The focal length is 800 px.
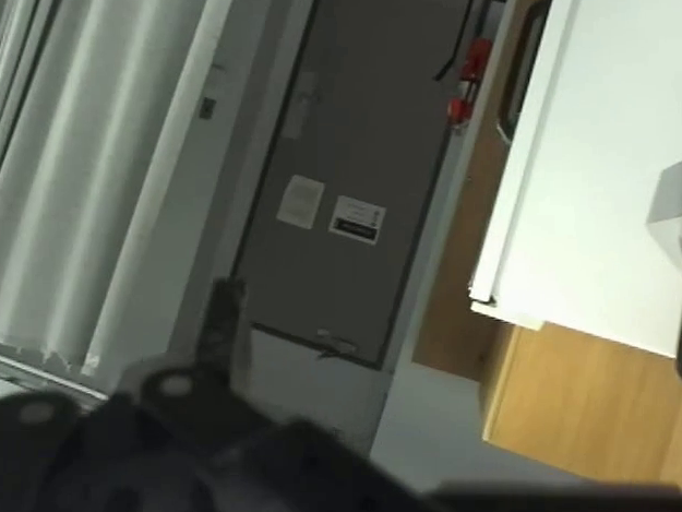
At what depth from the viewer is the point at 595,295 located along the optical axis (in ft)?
5.504

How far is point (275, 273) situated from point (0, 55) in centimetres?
208.9

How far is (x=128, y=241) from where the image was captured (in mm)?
3249

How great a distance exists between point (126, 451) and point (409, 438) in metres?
4.104

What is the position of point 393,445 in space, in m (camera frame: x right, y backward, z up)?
(0.259, -4.120, -0.954)

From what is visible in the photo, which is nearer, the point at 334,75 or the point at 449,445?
the point at 449,445

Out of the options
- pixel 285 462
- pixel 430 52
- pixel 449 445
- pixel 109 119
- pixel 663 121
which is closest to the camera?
pixel 285 462

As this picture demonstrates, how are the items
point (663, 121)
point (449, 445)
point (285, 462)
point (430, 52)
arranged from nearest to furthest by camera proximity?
point (285, 462)
point (663, 121)
point (449, 445)
point (430, 52)

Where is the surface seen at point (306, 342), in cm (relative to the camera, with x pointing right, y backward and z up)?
(-20.9, -473.4, -50.3)

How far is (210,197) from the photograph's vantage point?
4.395 meters

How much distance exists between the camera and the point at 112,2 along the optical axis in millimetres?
3112

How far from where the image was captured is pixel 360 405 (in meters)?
4.671

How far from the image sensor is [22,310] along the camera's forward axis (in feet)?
10.749

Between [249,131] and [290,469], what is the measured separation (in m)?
4.636

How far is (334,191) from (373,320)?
792mm

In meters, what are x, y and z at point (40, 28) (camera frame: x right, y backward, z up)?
(-1.246, -3.216, 0.942)

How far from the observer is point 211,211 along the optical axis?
4.475 metres

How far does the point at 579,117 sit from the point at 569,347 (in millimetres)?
962

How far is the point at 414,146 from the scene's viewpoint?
472.4 centimetres

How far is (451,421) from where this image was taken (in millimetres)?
4059

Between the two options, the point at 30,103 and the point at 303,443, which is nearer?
the point at 303,443

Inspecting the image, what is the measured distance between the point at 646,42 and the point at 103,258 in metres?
2.341

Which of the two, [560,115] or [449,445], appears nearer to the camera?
[560,115]
